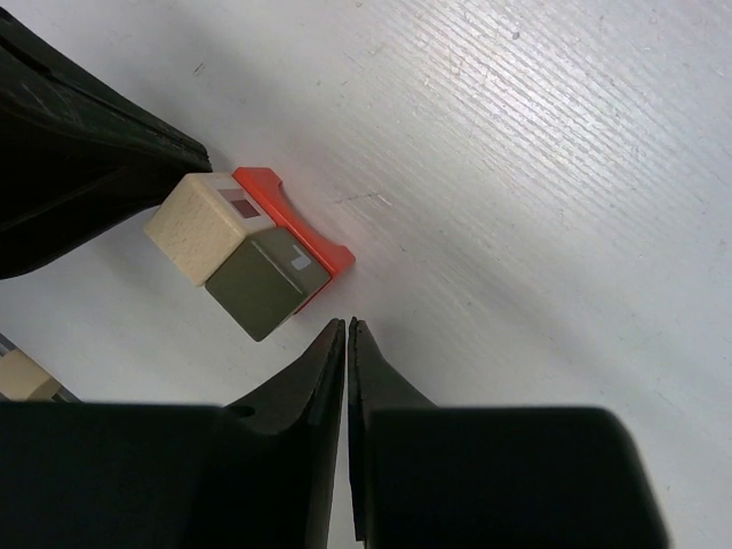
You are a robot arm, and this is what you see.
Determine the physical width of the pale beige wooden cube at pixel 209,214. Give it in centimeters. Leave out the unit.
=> 3.7
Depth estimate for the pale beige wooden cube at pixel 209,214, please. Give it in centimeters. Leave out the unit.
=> 15.4
